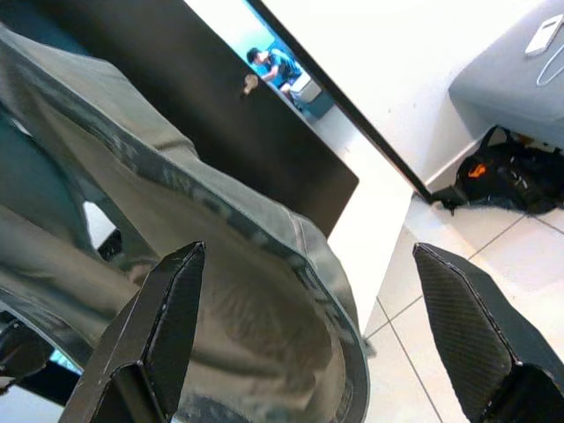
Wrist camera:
**How far is pixel (486, 380) from me, looking through this camera? Use m. Digits only.**
0.073

**Please compute the straight-line distance between pixel (83, 382) and pixel (434, 192). Use m. Digits only.**
1.249

**From this vantage point, how far off is pixel (545, 380)? Use m. Digits only.**
0.064

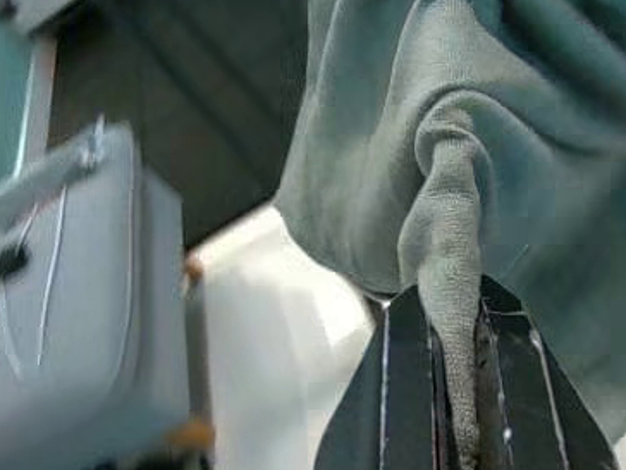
**How far is pixel (2, 198) from me, looking through this camera? Use m. Digits only.**
1.166

**Please compute the straight-line distance between pixel (47, 384) and pixel (57, 181). Use m. Digits only.**
0.356

**From this vantage point, how far off is pixel (542, 2)? Use m. Digits only.**
0.120

